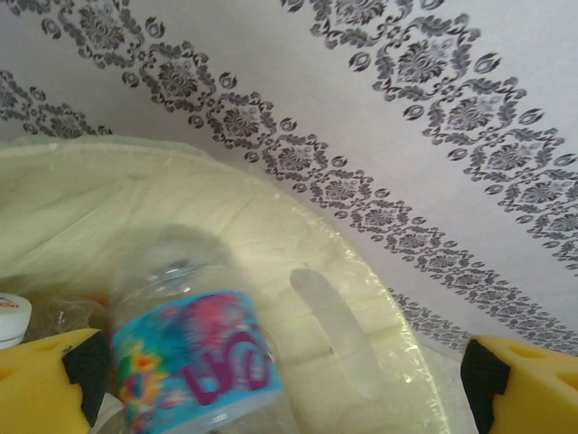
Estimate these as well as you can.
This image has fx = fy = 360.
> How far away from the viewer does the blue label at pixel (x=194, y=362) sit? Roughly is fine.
Estimated at 14cm.
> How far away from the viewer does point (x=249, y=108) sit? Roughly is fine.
Estimated at 29cm.
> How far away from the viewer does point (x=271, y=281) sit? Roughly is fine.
Estimated at 22cm.
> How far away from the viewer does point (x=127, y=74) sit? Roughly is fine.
Estimated at 28cm.
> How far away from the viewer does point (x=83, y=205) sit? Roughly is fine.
Estimated at 14cm.
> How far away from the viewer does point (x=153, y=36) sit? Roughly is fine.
Estimated at 25cm.
